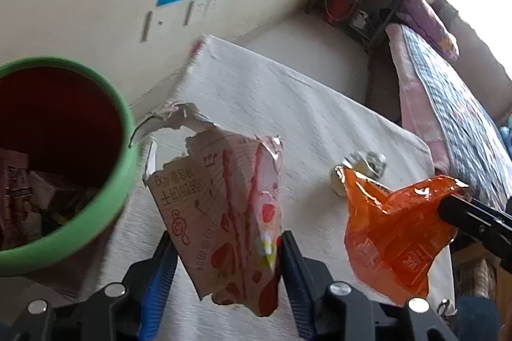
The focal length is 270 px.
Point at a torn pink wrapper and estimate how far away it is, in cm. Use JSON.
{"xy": [226, 215], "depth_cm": 10.5}
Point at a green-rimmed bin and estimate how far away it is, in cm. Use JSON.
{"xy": [29, 175], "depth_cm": 30.6}
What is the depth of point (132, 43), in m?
0.57
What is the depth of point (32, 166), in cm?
33.9
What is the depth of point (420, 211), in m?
0.15
